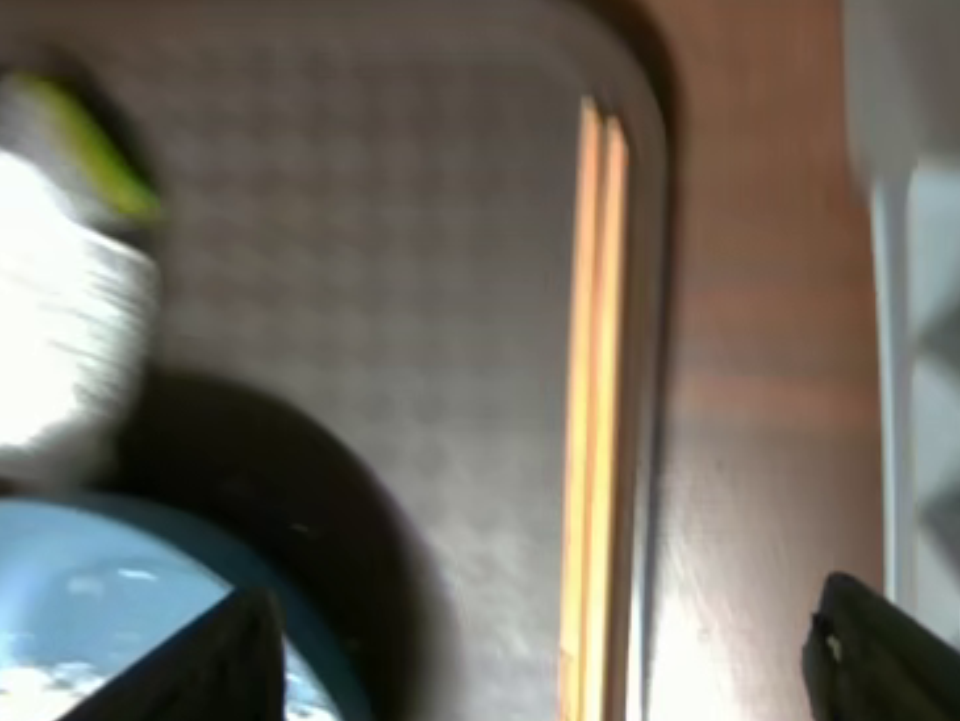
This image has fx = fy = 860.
[INFO] gripper tip distance to the light-blue bowl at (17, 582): 0.285 m
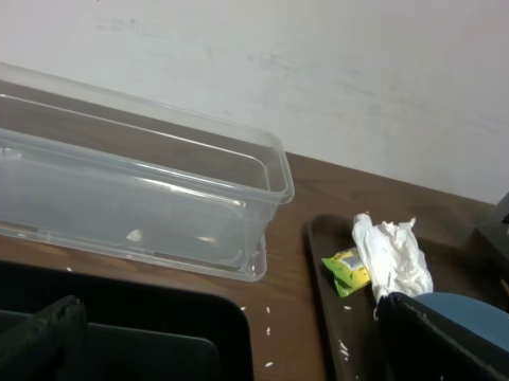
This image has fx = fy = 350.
[INFO] gripper tip distance to the white tissue paper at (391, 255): 0.316 m
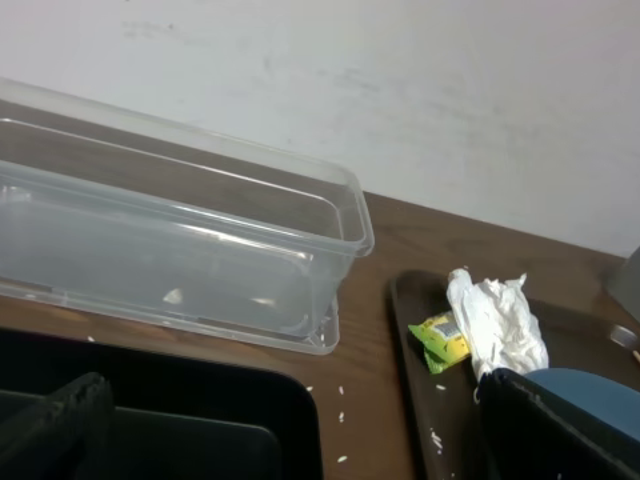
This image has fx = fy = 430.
[INFO] gripper tip distance to the white tissue paper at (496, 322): 0.316 m
